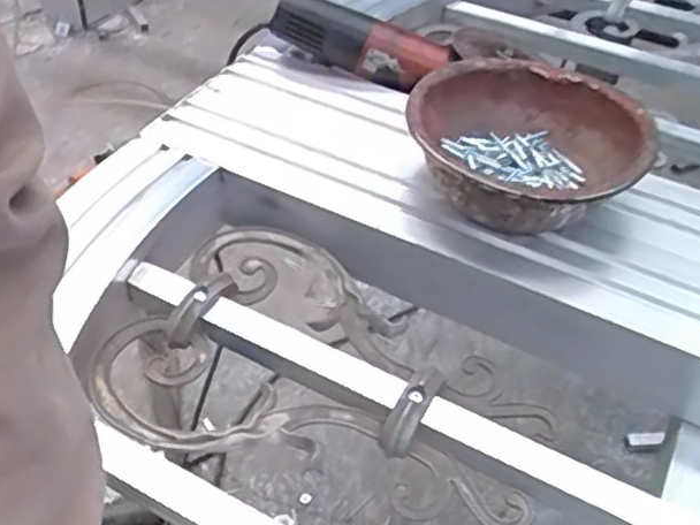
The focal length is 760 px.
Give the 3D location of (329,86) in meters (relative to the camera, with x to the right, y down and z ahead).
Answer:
(-0.021, -0.182, 0.787)

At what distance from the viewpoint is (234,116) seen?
0.752 m

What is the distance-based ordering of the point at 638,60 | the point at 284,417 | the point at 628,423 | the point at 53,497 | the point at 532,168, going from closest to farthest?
the point at 53,497 < the point at 284,417 < the point at 628,423 < the point at 532,168 < the point at 638,60

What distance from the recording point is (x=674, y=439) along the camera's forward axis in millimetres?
579

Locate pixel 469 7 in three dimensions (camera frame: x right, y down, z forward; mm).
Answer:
(150, -321, 962)

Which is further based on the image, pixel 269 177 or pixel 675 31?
pixel 675 31

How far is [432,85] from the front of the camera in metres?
0.664

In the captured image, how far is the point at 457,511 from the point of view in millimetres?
1146

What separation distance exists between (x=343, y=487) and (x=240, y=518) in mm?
768

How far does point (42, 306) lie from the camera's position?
0.879 ft

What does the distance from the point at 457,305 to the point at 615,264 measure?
0.428 feet

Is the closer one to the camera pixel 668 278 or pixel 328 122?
pixel 668 278

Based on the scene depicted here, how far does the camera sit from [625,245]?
0.636 meters

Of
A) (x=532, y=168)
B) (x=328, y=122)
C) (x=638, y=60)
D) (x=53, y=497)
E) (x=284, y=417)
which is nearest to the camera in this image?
(x=53, y=497)

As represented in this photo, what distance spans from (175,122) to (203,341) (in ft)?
0.873

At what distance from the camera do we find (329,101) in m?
0.781

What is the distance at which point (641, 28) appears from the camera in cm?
102.1

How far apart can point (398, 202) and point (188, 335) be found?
0.713ft

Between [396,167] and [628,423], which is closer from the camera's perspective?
[628,423]

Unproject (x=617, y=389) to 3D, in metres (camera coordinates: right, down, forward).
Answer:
(0.210, 0.100, 0.604)

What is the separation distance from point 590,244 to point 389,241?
0.538ft

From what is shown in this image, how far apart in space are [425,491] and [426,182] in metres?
0.664

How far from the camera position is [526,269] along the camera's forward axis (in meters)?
0.611
